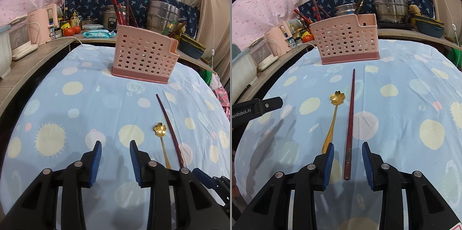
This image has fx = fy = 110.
Can you tell how far the dark red chopstick located at 350,122 is from the camera? Reply in plain English.

Measured from the camera, the dark red chopstick located at 350,122 is 6.5 inches away.

Can you tell how far the planet-print tablecloth located at 409,109 is from the camera? Reply in plain English.

Measured from the camera, the planet-print tablecloth located at 409,109 is 6.0 inches away.

Can you tell how far the pink perforated utensil holder located at 347,42 is from the camera? Reply in plain English.

Measured from the camera, the pink perforated utensil holder located at 347,42 is 10.1 inches away.

Can you tell how far the gold flower-bowl spoon located at 333,117 is from the camera? Reply in plain English.

Measured from the camera, the gold flower-bowl spoon located at 333,117 is 7.1 inches away.

Can you tell how far the point at 339,41 is from the camera? Reply in plain English.

Measured from the camera, the point at 339,41 is 10.2 inches away.

Can you tell how far the point at 281,149 is from the camera? Reply in plain English.

Measured from the camera, the point at 281,149 is 6.4 inches away.

Where along the depth axis is the point at 402,55, counting from the camera? Reply in plain English.

From the lens, the point at 402,55 is about 10.8 inches away.

How far is the gold flower-bowl spoon located at 333,117 located from the planet-print tablecloth located at 409,109? Reply in plain English.

The distance separating the gold flower-bowl spoon located at 333,117 and the planet-print tablecloth located at 409,109 is roughly 4.9 inches.

